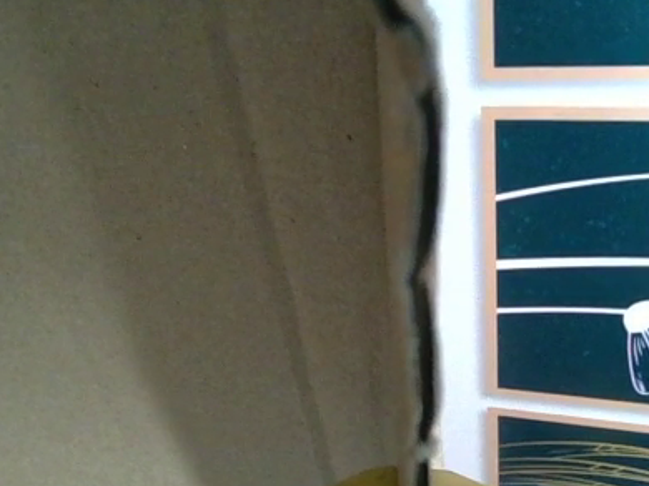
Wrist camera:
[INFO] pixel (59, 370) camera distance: 15.9 cm
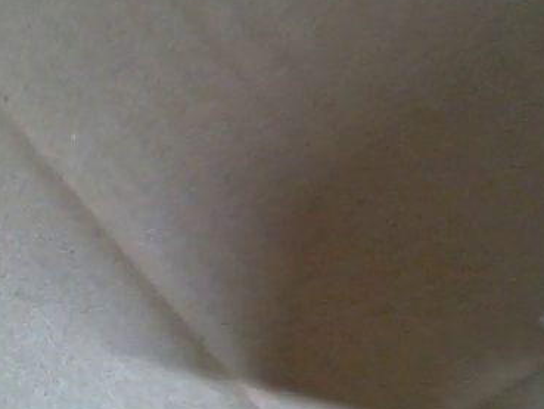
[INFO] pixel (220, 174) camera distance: 10.0 cm
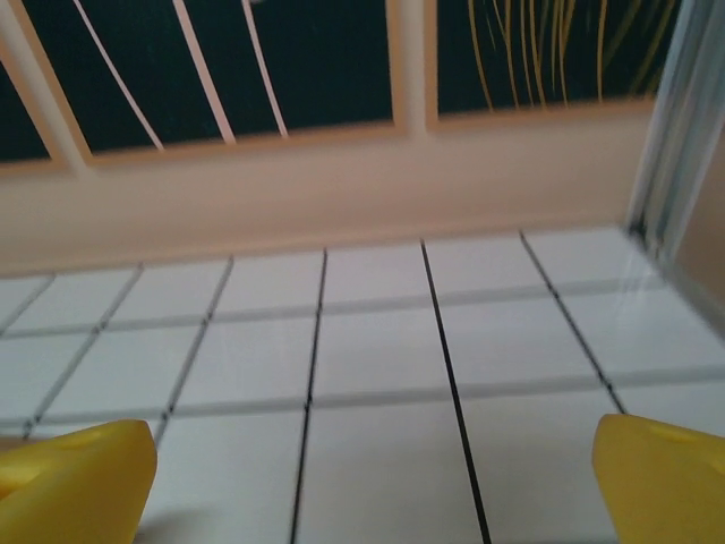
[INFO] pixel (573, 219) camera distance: 48.7 cm
